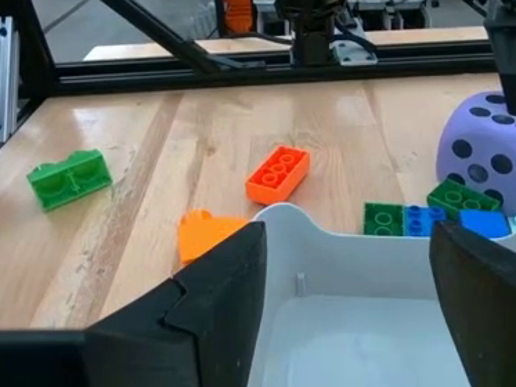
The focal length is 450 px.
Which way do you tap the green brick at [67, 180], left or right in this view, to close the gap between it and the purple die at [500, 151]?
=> Right.
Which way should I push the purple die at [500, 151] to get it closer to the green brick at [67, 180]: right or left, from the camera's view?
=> Left.
